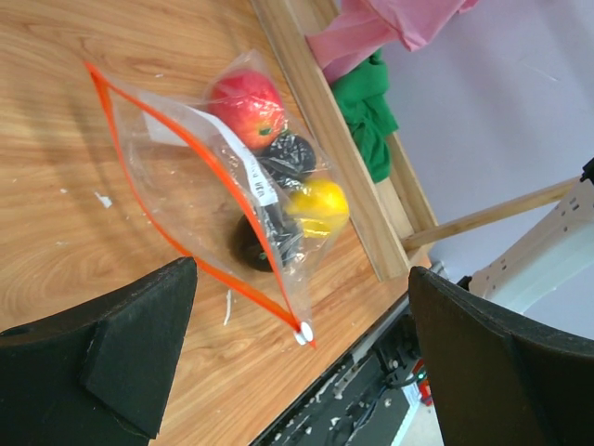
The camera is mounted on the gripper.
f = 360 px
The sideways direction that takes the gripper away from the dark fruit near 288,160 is right.
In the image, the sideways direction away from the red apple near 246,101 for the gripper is right.
